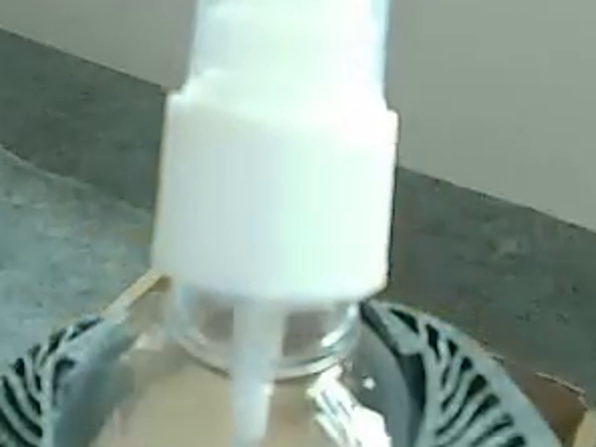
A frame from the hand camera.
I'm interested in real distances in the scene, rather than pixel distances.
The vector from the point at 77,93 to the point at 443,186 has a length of 0.198m.
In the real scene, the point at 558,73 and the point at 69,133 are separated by 0.235m, point to point.
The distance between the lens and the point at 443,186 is 0.443m.
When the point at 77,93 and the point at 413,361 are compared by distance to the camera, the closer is the point at 413,361.
